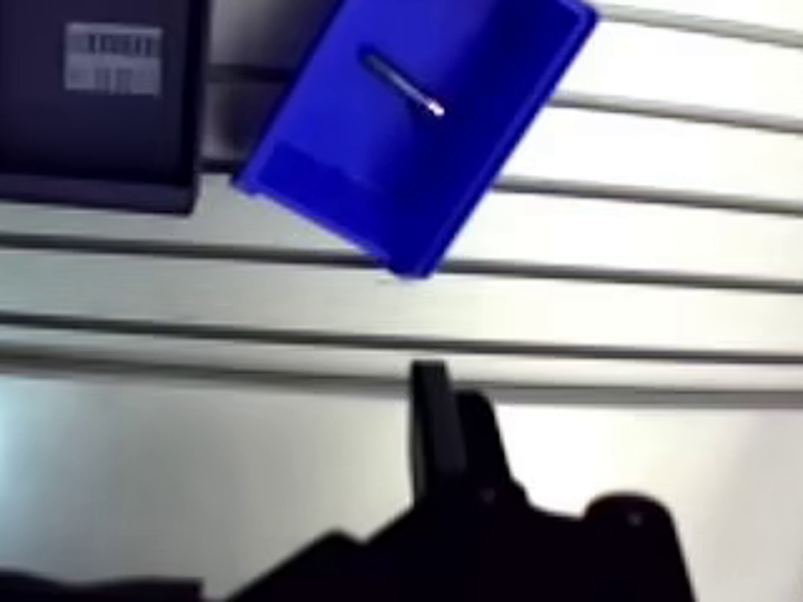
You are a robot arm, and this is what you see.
Q: Is the white label at pixel (111, 66)'s width bigger than 10 millimeters? Write 1 for yes and 0 for no.
A: 1
Q: How far does the white label at pixel (111, 66) lie from the point of view of this shot in mm?
A: 481 millimeters.
Q: Checking: how far is the blue bin from my camera right now in mm?
A: 484 millimeters.
